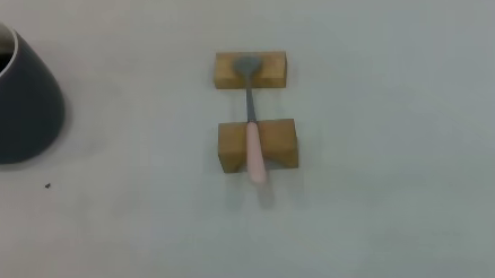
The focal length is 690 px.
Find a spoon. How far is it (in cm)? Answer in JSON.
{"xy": [253, 130], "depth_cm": 54.2}
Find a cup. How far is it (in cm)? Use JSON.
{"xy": [14, 102], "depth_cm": 52.7}
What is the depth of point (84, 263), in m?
0.522
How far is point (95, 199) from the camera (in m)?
0.551
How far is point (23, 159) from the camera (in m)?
0.569
